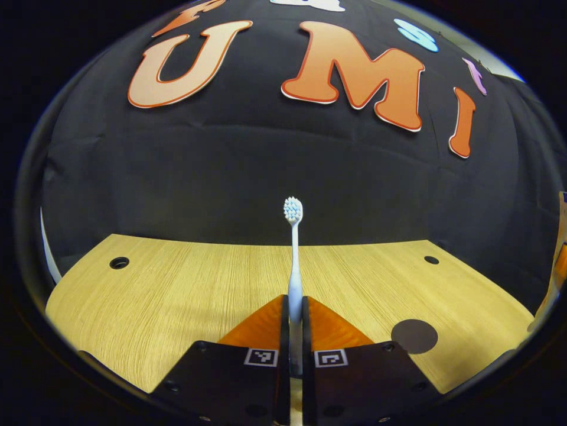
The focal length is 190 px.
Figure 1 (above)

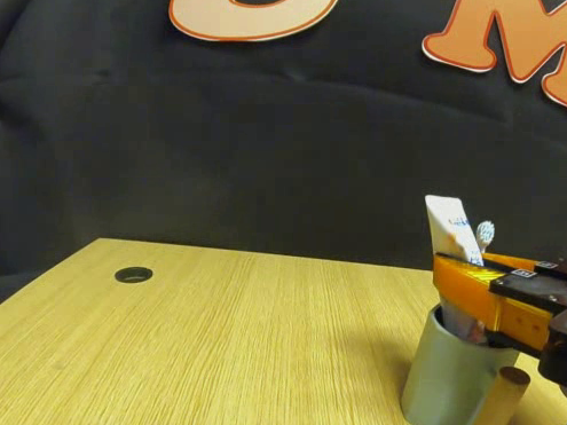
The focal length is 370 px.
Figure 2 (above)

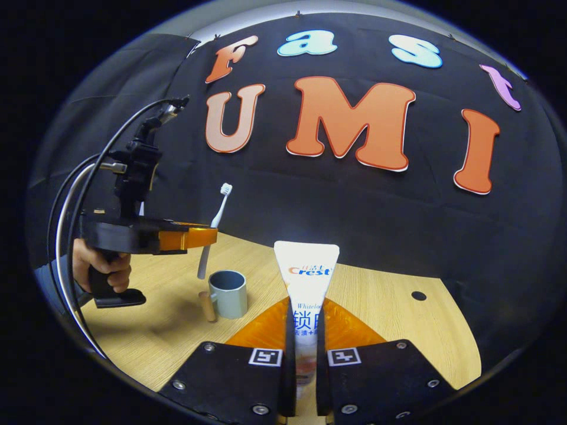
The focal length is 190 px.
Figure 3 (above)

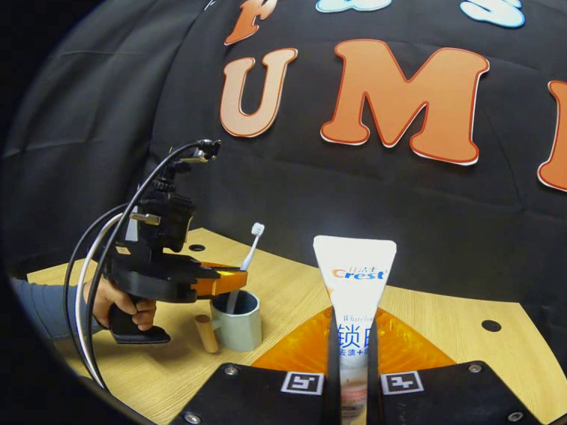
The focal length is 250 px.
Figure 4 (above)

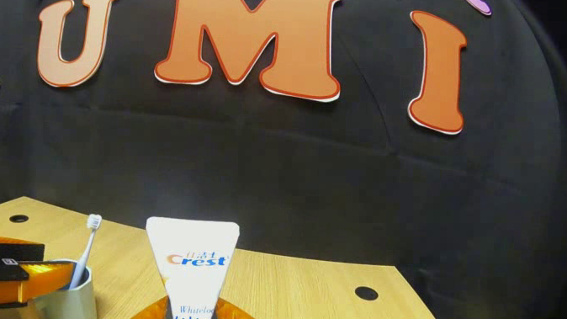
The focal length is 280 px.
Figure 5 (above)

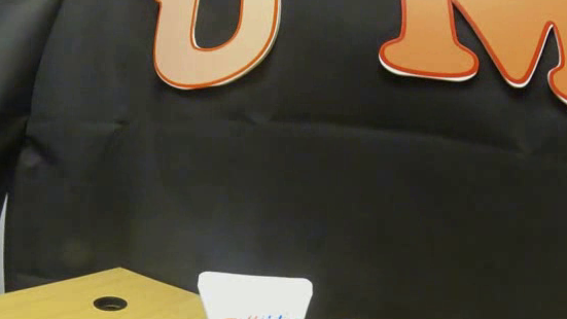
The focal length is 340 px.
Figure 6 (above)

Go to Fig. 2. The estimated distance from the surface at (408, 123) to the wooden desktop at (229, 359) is 17.8 inches.
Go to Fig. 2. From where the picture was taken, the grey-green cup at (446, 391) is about 8.7 inches away.
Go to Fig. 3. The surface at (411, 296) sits 15.9 inches from the camera.
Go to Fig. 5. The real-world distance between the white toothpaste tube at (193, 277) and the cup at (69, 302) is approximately 8.4 inches.
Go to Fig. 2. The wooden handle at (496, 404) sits 6.6 inches from the camera.
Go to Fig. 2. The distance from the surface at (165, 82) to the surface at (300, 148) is 10.2 inches.
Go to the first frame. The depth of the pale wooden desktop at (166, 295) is 10.6 inches.
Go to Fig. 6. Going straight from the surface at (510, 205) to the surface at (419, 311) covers 7.7 inches.
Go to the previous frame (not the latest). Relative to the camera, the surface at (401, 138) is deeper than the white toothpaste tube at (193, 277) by 15.4 inches.
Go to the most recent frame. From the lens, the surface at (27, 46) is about 24.1 inches away.
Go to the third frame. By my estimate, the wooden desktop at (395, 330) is 11.3 inches from the camera.
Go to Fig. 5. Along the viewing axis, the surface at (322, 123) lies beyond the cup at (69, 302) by 13.1 inches.
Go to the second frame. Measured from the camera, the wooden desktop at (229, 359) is 13.0 inches away.
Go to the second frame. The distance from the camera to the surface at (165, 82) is 21.6 inches.
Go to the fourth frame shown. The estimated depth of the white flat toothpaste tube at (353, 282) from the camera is 5.3 inches.
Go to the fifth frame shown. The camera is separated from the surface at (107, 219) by 22.8 inches.
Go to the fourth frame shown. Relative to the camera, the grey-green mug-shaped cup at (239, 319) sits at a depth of 12.2 inches.
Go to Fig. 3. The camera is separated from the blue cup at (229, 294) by 12.3 inches.
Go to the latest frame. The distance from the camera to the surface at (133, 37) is 24.6 inches.
